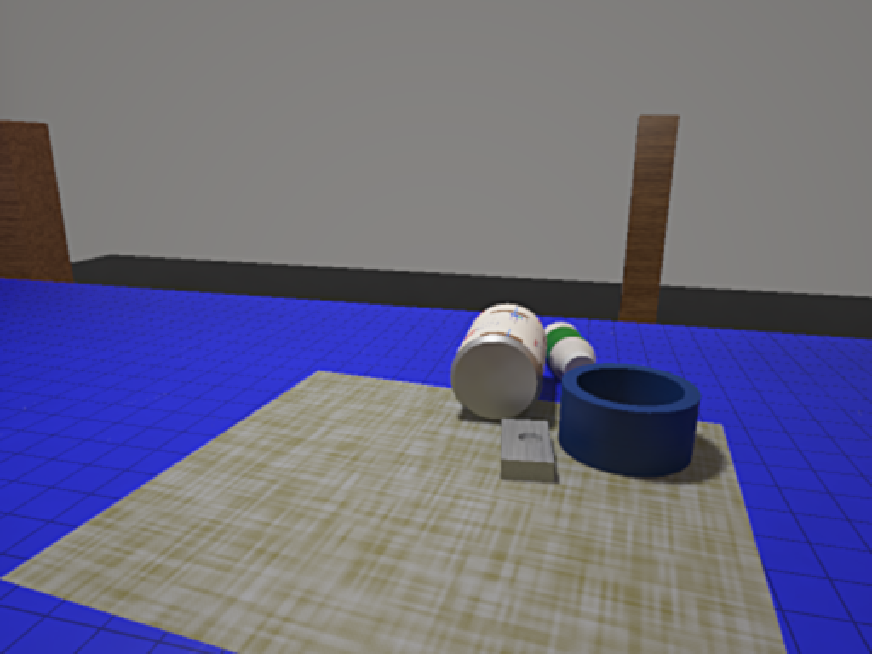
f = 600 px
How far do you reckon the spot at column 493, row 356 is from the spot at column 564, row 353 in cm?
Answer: 11.5
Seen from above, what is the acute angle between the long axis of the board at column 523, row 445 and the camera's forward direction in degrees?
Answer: 6
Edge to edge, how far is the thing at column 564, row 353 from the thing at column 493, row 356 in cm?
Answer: 0.7
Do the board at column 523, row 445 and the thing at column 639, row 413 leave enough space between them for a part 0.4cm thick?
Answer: yep
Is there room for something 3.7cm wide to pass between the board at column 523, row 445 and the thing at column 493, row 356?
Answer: nope
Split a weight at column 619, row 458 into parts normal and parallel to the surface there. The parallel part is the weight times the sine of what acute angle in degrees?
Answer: 90
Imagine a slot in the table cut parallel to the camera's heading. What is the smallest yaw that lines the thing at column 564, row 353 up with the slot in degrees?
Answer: 1
